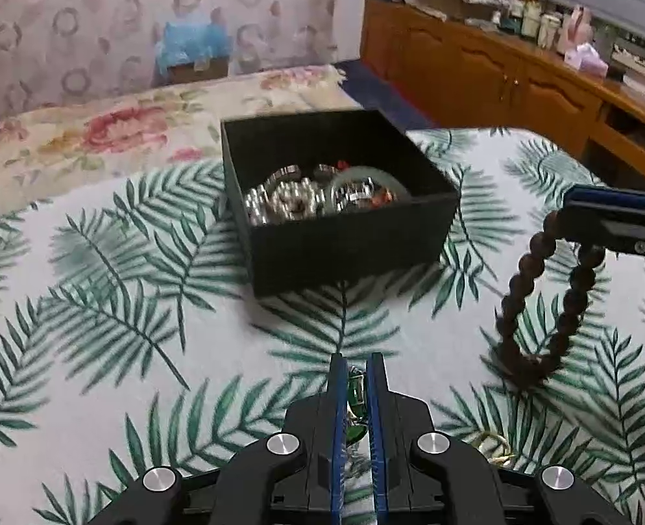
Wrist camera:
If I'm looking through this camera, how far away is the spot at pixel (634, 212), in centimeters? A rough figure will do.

It's 12 cm away.

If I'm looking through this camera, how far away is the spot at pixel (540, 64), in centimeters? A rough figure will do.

It's 116 cm away.

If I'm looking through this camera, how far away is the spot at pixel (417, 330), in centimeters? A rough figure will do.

It's 22 cm away.

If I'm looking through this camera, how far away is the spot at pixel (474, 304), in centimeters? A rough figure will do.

It's 24 cm away.

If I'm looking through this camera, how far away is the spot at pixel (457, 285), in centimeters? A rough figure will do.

It's 25 cm away.

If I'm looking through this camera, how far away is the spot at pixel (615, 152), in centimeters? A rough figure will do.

It's 100 cm away.

